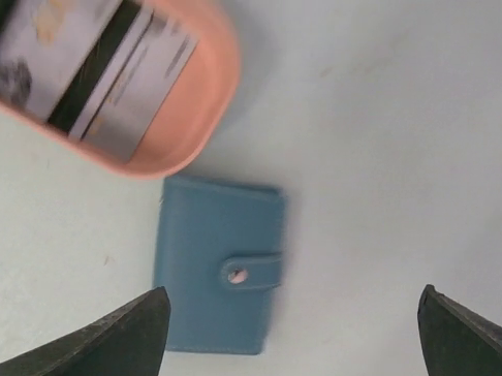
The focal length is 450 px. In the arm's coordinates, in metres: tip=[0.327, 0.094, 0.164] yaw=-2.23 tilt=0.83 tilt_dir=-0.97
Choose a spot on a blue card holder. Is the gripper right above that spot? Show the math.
Blue card holder: pixel (221, 217)
Where the gripper would land: (225, 251)
Gap right in the picture ≈ -0.002 m
Gap up in the picture ≈ 0.020 m
Picture right, in the arm's axes = (cos(yaw), sin(yaw)) = (cos(-2.23), sin(-2.23)) = (-0.612, -0.790)
Picture up, in the arm's axes = (-sin(yaw), cos(yaw)) = (0.790, -0.612)
Move = gap right * picture right + gap up * picture up = -0.002 * (-0.612, -0.790) + 0.020 * (0.790, -0.612) = (0.017, -0.011) m
Goal = tip + move = (0.327, 0.094) + (0.017, -0.011) = (0.344, 0.083) m
Length of the move = sqrt(0.017^2 + (-0.011)^2) = 0.02025 m
Lined up (within 0.02 m)? 0.02025 >= 0.02, so no
